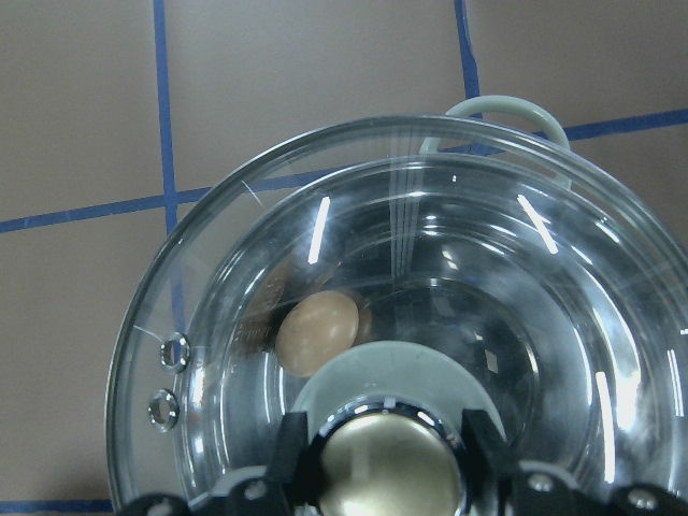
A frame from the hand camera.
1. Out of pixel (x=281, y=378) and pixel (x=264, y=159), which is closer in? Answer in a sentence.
Out of pixel (x=281, y=378) and pixel (x=264, y=159), closest to the camera is pixel (x=264, y=159).
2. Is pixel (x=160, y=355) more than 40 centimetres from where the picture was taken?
no
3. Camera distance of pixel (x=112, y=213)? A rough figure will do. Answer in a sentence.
Measured from the camera, pixel (x=112, y=213) is 41 centimetres away.
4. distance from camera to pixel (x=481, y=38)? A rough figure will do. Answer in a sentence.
Pixel (x=481, y=38) lies at roughly 36 centimetres from the camera.
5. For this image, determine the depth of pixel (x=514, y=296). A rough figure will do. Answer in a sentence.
Pixel (x=514, y=296) lies at roughly 25 centimetres from the camera.
